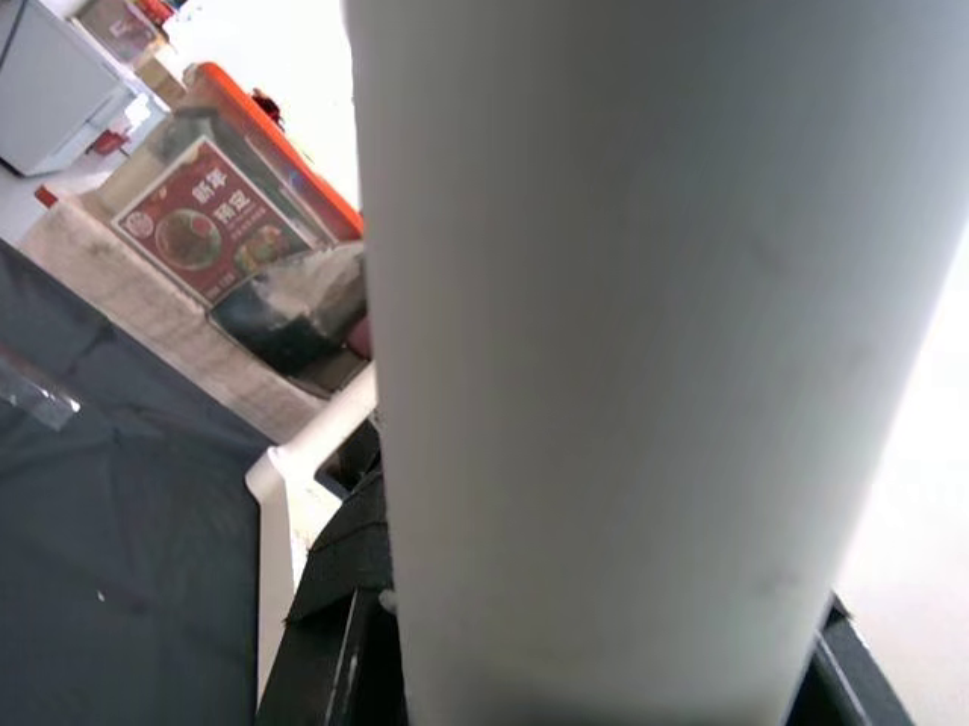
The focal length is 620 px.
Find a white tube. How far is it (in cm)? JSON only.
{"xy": [663, 223], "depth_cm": 3.6}
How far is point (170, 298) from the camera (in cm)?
90.2
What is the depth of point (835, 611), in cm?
6.8
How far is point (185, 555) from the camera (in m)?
0.413
